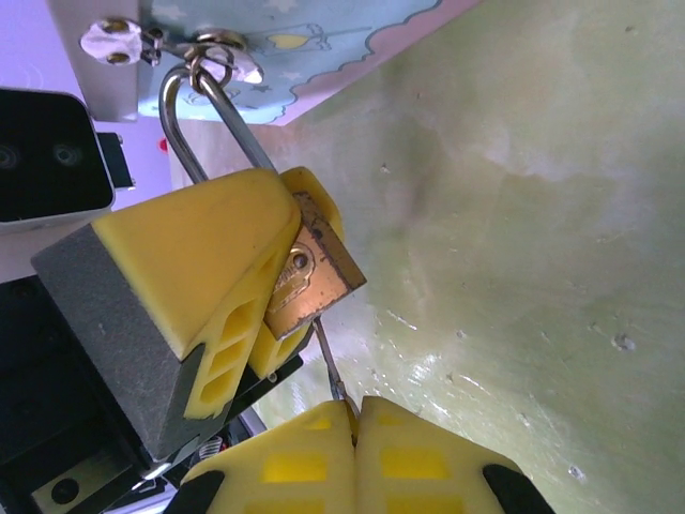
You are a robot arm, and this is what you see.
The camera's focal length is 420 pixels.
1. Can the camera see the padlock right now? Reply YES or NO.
YES
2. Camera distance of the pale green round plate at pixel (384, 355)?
not in the image
